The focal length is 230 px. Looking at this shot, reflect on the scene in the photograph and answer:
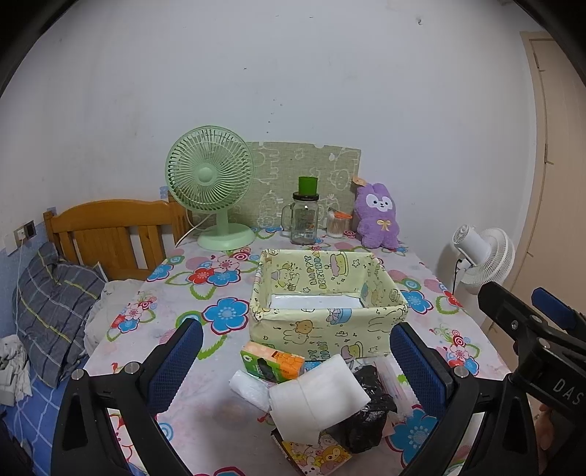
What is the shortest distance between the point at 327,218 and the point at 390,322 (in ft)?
1.59

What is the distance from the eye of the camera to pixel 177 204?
654 millimetres

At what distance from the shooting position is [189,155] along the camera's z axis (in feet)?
1.41

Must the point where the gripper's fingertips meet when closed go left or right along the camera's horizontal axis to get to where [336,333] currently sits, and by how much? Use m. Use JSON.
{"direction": "right", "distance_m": 0.050}

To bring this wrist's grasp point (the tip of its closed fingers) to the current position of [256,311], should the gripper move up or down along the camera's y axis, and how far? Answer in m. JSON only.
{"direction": "down", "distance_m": 0.025}

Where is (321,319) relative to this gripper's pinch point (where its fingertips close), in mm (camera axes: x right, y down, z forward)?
(29, 36, 112)

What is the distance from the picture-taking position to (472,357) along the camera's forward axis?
267mm

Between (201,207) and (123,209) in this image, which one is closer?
(201,207)

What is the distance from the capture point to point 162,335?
304mm

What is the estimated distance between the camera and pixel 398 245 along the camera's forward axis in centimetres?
67.9

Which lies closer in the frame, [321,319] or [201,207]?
[321,319]

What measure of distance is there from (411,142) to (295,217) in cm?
50.1

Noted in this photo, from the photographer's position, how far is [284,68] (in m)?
0.52

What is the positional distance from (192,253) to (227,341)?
0.33m

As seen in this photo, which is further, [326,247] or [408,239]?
[408,239]

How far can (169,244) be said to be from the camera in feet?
2.48

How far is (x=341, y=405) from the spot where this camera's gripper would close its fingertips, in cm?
11.8

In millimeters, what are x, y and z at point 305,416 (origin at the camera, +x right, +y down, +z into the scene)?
(9, 146, 167)

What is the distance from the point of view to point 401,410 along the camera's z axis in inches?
8.26

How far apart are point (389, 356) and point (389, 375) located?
1.41 inches

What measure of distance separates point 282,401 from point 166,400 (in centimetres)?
14.9

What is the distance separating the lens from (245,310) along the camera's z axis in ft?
1.24

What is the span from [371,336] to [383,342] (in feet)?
0.09

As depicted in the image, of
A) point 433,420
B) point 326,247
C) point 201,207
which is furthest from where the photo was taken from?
point 326,247

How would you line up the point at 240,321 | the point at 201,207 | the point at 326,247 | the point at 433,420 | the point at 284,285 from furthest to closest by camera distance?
the point at 326,247 → the point at 201,207 → the point at 284,285 → the point at 240,321 → the point at 433,420

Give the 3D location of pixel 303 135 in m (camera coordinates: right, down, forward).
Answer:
(0.026, -0.375, 0.630)

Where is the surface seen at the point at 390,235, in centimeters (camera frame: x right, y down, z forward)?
(28.4, -5.9, 62.9)
